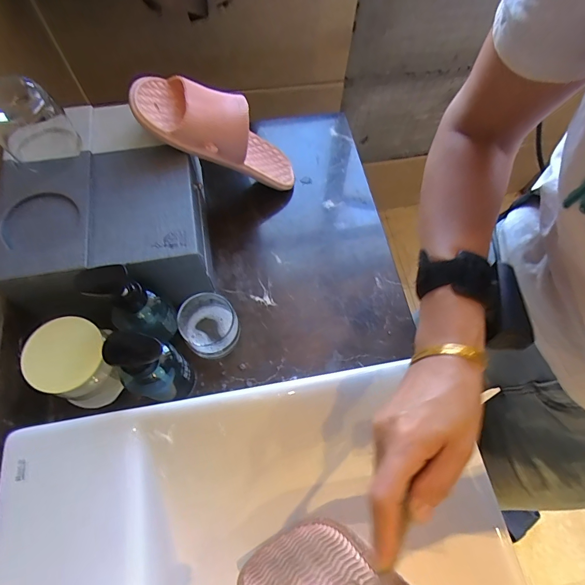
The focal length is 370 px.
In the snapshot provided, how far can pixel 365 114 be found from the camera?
1010mm

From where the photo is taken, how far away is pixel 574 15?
0.651 feet

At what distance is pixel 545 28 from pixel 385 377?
285 mm

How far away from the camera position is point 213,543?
377 millimetres

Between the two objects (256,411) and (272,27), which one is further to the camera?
(272,27)

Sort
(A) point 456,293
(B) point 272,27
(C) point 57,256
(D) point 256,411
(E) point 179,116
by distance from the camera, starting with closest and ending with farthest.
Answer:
(A) point 456,293 < (D) point 256,411 < (C) point 57,256 < (E) point 179,116 < (B) point 272,27

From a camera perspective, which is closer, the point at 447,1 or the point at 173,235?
the point at 173,235

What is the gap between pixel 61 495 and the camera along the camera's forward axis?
1.066 feet

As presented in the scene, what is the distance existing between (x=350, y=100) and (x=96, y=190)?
2.422ft

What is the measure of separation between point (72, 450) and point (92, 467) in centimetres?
2.4

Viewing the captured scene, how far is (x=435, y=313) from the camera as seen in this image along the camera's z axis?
0.273 m

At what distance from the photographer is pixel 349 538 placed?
12.23 inches

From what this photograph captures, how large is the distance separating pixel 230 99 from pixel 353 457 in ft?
1.503

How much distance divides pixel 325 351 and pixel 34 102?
1.491 feet

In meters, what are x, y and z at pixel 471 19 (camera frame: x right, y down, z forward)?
(0.386, -0.590, 0.806)

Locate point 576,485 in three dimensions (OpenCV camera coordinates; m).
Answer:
(0.315, 0.214, 0.414)

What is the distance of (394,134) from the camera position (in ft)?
3.536

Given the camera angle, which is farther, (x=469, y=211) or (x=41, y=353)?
(x=41, y=353)

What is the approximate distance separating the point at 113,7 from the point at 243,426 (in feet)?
2.167

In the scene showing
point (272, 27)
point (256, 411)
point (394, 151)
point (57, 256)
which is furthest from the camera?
point (394, 151)

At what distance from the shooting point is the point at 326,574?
0.289 m

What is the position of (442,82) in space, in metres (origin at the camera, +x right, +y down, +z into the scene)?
(0.371, -0.520, 0.925)

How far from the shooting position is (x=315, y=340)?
20.49 inches
